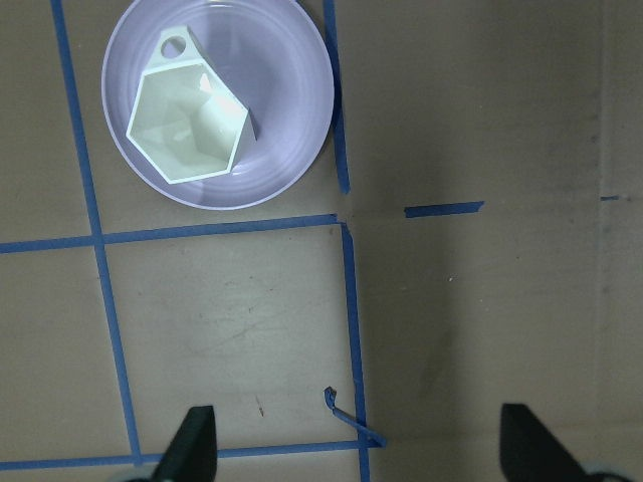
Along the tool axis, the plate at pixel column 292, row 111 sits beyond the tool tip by 0.280m.
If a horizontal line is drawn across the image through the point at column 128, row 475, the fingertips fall above it.
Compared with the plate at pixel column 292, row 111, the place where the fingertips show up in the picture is lower.
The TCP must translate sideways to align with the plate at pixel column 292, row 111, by 0.043m to the left.
